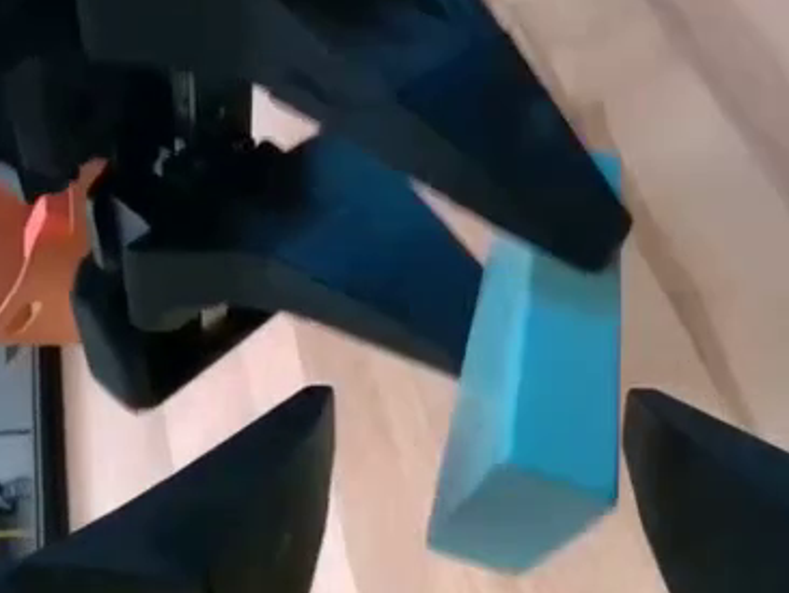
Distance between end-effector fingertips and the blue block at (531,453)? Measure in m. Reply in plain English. The gap from the gripper tips to the blue block at (531,453) is around 0.037 m.
